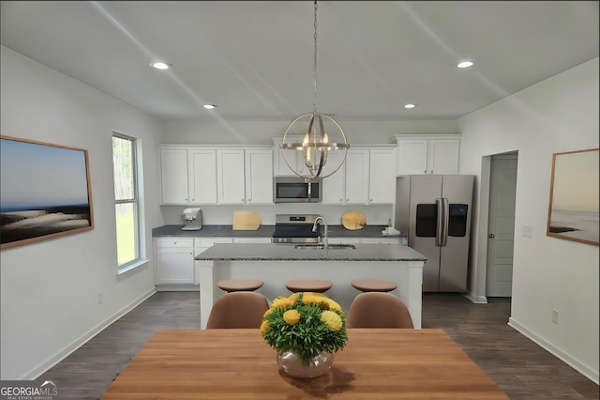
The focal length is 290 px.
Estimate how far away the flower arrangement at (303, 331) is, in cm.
117.4
